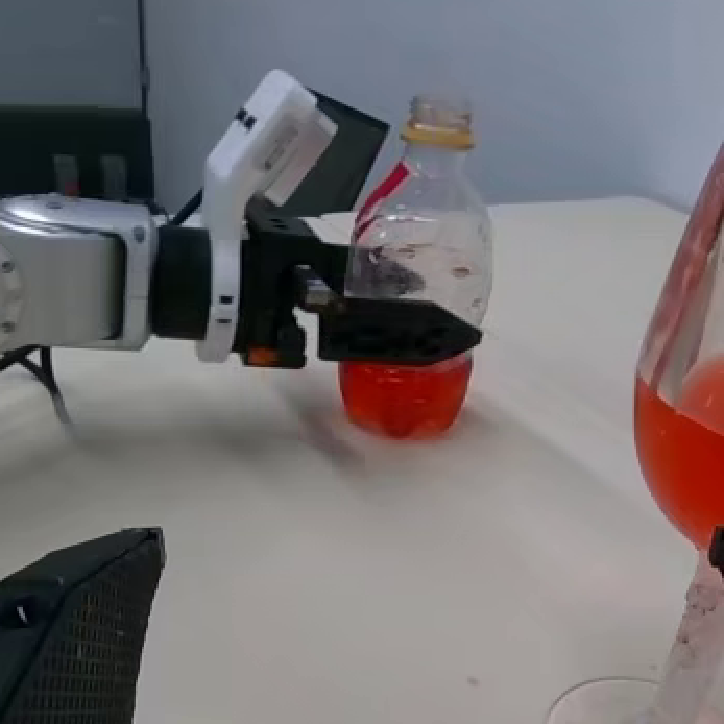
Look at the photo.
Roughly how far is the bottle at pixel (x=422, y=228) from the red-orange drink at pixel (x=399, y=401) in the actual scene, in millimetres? 80 mm.
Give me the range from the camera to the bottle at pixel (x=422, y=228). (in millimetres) 344 mm.
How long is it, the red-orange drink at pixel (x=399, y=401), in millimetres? 58 mm.
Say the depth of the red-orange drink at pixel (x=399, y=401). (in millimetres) 385 mm.
